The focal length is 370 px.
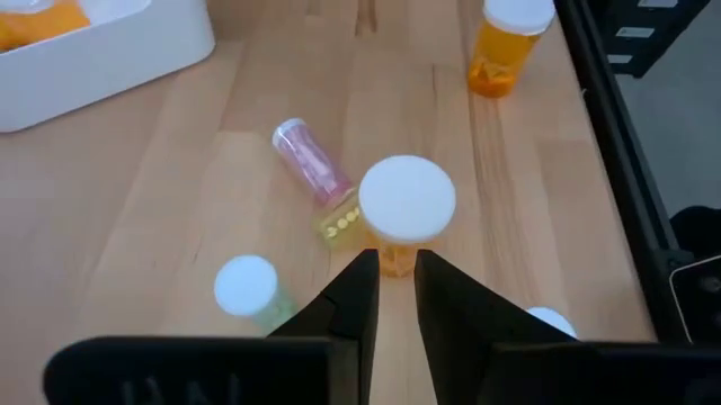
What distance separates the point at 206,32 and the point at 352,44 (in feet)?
0.393

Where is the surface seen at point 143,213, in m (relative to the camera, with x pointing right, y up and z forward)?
(-0.145, -0.004, 0.238)

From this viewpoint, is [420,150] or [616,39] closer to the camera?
[420,150]

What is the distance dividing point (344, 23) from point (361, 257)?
0.973 feet

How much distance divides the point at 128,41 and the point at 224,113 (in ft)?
0.261

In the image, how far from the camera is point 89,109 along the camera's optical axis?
0.918 ft

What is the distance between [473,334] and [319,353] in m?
0.037

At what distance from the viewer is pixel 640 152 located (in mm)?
262

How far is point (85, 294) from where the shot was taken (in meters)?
0.212

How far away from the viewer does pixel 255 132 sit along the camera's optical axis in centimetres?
27.1

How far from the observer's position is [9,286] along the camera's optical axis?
214mm

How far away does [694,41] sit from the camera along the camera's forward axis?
65.0 centimetres

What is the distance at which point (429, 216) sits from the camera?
0.539ft

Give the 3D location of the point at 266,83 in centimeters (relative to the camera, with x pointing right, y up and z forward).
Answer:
(-7.9, 10.0, 29.5)

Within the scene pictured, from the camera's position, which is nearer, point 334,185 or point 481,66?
point 334,185

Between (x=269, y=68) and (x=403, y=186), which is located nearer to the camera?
(x=403, y=186)

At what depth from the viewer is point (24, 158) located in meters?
0.258
